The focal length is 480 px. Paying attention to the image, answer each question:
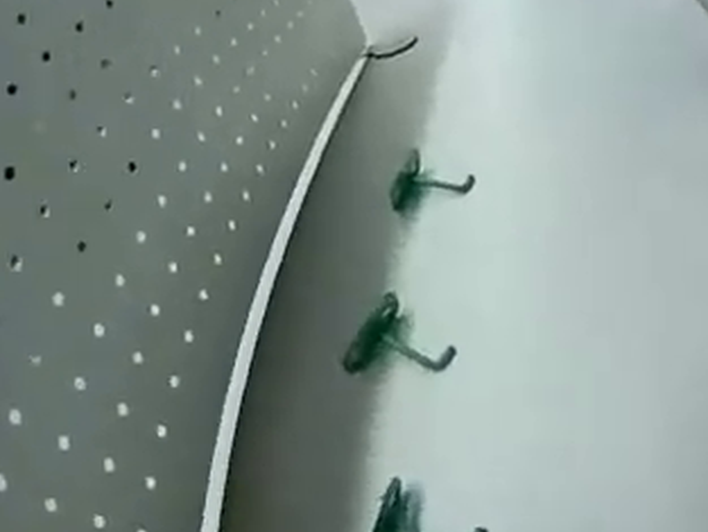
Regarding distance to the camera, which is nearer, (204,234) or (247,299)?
(204,234)

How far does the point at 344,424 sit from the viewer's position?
0.225 metres

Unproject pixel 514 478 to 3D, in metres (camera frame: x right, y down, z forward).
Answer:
(0.062, 0.085, 0.171)

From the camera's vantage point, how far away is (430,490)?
0.185 meters

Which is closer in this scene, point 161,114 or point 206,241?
point 161,114

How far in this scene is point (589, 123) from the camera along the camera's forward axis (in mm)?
280

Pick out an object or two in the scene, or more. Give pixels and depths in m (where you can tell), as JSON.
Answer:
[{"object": "upright pegboard", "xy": [28, 245]}, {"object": "white table", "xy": [684, 381], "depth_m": 0.158}]

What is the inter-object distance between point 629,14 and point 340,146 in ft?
0.981

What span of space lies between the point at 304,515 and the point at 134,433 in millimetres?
91

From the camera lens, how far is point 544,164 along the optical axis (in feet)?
0.894

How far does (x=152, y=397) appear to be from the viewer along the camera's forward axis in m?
0.216

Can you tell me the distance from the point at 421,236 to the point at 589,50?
231mm

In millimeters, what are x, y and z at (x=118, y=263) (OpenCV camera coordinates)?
(-115, -6, 212)

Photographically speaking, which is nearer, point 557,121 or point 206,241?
point 206,241

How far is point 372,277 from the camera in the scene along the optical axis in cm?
27.6

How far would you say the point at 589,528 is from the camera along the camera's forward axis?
143 millimetres

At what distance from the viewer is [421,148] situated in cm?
33.7

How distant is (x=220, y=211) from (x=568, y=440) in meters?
0.228
